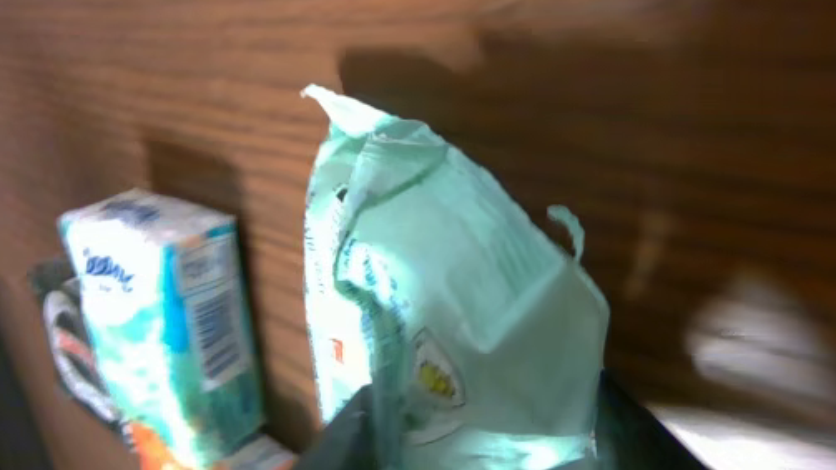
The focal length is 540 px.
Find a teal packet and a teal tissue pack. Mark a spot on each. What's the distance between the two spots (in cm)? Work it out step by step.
Teal packet: pixel (457, 311), depth: about 7.5 cm
Teal tissue pack: pixel (152, 244), depth: about 13.6 cm
Difference across the image: about 8.0 cm
Depth difference = 13.6 - 7.5 = 6.1 cm
Total distance = sqrt(difference across the image^2 + depth difference^2) = sqrt(8.0^2 + 6.1^2) = 10.1 cm
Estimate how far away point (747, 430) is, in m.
0.088
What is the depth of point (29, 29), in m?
0.199
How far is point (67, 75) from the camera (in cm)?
19.3
